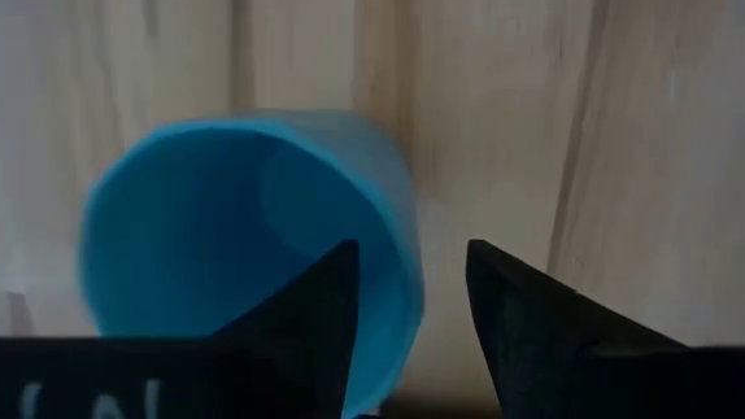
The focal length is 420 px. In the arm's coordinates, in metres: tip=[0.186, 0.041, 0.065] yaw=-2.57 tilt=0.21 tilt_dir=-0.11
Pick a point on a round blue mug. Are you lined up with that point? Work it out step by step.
Round blue mug: at (243, 244)
Spot straight below the gripper: (434, 193)
Offset right in the picture ≈ -0.074 m
Offset up in the picture ≈ -0.015 m
Picture right, in the arm's axes = (cos(yaw), sin(yaw)) = (cos(-2.57), sin(-2.57)) = (-0.841, -0.541)
Picture up, in the arm's axes = (-sin(yaw), cos(yaw)) = (0.541, -0.841)
Move = offset right * picture right + offset up * picture up = -0.074 * (-0.841, -0.541) + (-0.015) * (0.541, -0.841) = (0.054, 0.053) m
Target = tip + move = (0.186, 0.041) + (0.054, 0.053) = (0.240, 0.094) m
Length of the move = sqrt(0.054^2 + 0.053^2) = 0.076 m
Lined up (within 0.02 m)? 0.076 >= 0.02, so no
